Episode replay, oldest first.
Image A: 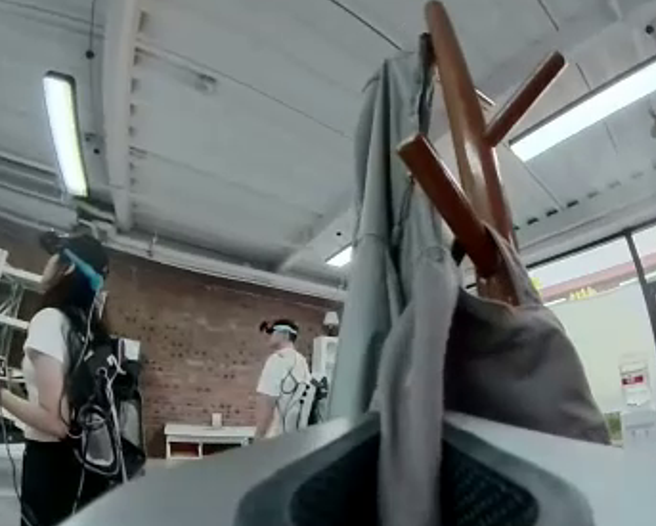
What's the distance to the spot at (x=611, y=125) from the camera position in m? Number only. 1.38
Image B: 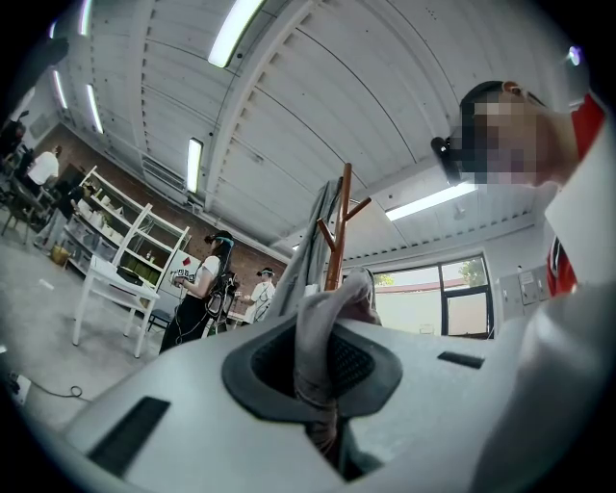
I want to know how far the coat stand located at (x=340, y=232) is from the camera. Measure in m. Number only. 0.39
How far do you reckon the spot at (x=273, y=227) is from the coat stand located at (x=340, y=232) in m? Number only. 3.26
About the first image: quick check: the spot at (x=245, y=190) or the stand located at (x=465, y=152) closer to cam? stand located at (x=465, y=152)
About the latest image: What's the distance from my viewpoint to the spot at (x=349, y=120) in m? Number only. 1.20
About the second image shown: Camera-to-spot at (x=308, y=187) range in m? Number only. 2.16
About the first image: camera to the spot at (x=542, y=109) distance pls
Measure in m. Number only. 1.47
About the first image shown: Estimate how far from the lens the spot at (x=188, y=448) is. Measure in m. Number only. 2.50
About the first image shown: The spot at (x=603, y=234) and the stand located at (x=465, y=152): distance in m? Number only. 3.36
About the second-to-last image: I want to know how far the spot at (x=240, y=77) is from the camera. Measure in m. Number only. 1.65
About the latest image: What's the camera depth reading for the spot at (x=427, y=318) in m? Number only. 2.23
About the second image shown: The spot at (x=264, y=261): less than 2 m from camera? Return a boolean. false
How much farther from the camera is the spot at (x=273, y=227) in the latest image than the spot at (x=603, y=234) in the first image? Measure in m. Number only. 1.35
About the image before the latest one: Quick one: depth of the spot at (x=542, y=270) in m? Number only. 2.82
